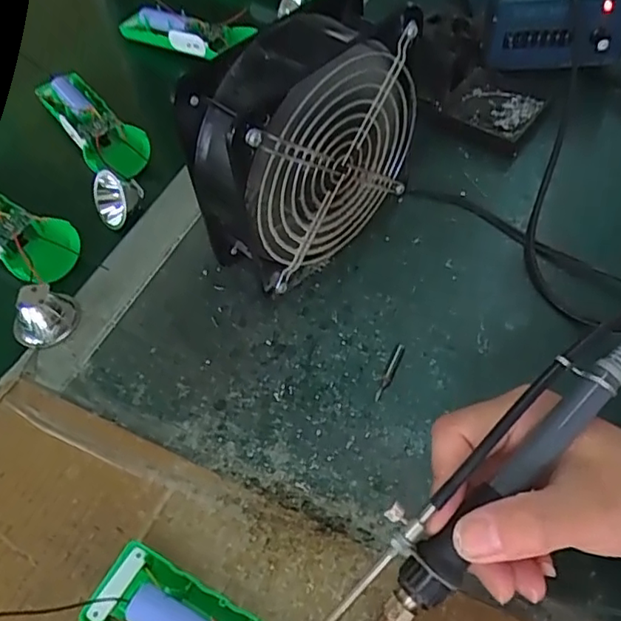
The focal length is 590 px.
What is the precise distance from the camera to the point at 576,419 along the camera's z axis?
0.771ft

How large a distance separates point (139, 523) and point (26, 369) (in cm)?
12.2

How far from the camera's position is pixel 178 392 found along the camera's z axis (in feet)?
1.170

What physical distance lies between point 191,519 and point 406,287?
0.640 ft

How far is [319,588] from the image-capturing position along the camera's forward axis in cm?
29.0

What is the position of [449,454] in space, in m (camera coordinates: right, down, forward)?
(0.057, 0.058, 0.241)

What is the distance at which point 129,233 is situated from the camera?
41.6 cm

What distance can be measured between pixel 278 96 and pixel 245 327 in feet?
0.497

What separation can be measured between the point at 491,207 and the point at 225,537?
0.923 ft

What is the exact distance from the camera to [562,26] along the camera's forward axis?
0.405 metres

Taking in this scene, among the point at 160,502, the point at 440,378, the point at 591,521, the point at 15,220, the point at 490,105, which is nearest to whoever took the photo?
the point at 591,521

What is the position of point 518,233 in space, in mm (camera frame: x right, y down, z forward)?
(143, -53, 407)

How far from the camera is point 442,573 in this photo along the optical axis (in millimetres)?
225

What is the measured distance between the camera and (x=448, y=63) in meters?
0.413

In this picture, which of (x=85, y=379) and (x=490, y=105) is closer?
(x=85, y=379)

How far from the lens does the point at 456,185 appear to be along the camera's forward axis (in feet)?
1.409

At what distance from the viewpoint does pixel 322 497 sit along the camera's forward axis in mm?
321

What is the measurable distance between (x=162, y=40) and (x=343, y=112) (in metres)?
0.262

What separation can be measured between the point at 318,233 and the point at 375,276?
53mm

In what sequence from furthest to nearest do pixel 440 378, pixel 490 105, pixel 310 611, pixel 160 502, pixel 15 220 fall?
1. pixel 490 105
2. pixel 15 220
3. pixel 440 378
4. pixel 160 502
5. pixel 310 611

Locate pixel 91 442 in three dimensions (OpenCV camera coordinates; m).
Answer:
(-0.123, 0.074, 0.332)

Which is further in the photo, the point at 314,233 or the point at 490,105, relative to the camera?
the point at 490,105
